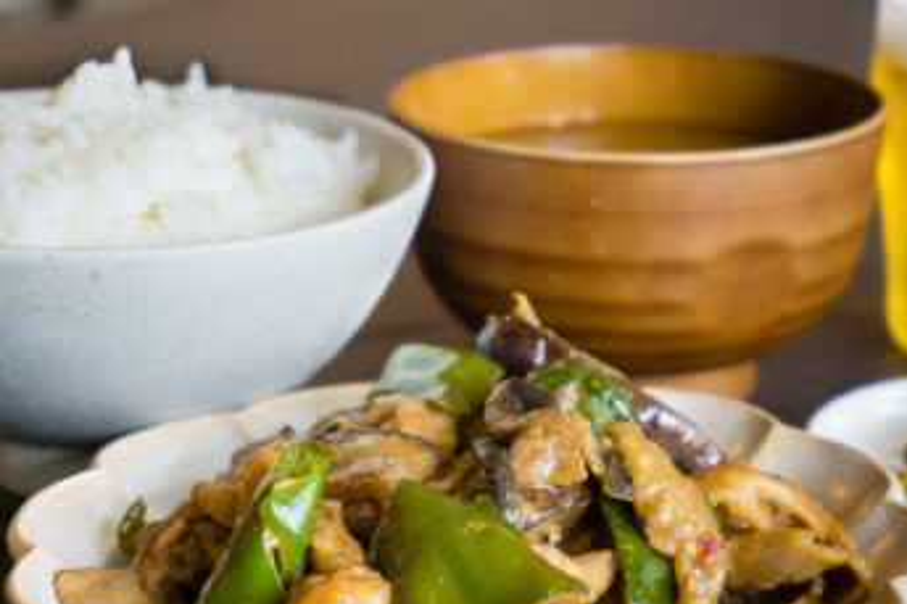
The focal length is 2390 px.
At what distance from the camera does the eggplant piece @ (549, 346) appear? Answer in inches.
20.5 inches
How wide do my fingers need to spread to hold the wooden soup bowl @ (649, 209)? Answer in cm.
11.0 centimeters
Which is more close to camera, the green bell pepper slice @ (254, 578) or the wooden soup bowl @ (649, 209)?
the green bell pepper slice
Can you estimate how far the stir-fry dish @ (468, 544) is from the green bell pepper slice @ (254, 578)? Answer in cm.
4.1 centimeters
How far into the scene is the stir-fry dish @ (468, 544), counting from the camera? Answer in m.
0.459 meters
